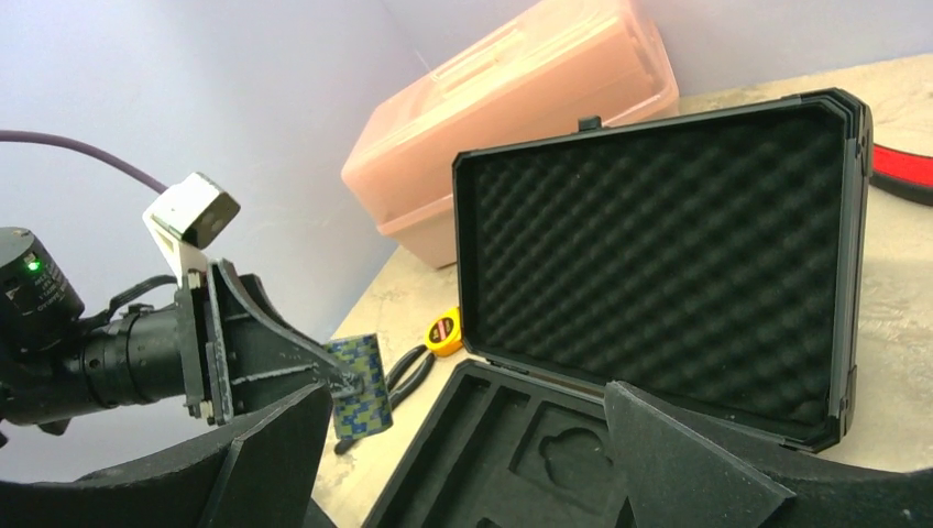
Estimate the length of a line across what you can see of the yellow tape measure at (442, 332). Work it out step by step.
Real span ≈ 5.6 cm
Edges: (441, 314), (444, 356)
Apparent span = sqrt((444 - 441)^2 + (356 - 314)^2) = 42 px
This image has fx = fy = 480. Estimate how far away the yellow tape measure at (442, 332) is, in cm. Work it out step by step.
Depth = focal length * real span / apparent span = 480 * 5.6 / 42 = 64.0 cm
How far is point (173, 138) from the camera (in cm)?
66.4
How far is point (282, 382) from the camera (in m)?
0.31
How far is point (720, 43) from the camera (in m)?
0.59
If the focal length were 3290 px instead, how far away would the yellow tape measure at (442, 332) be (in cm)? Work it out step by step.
Depth = focal length * real span / apparent span = 3290 * 5.6 / 42 = 438.7 cm
